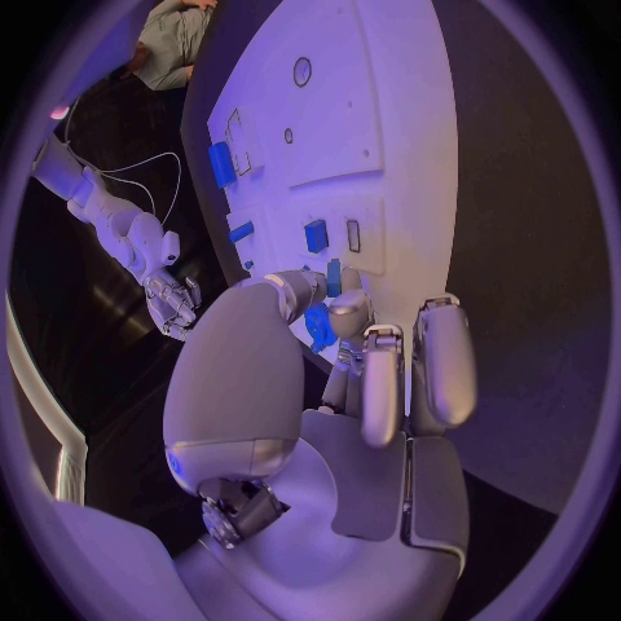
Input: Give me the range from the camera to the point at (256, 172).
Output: Approx. 20.9 cm.
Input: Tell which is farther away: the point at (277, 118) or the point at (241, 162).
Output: The point at (241, 162).
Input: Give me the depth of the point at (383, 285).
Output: Approx. 15.5 cm.
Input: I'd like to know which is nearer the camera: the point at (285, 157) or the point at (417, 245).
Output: The point at (417, 245).
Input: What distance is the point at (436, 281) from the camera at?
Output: Approx. 11.6 cm.
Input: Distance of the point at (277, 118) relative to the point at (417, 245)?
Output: Approx. 16.8 cm.
